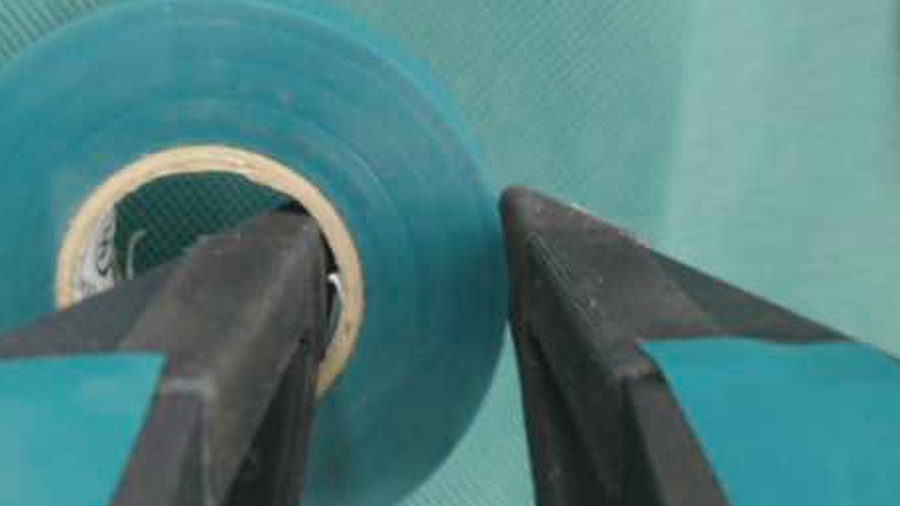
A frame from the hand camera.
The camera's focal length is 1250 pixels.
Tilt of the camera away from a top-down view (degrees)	15
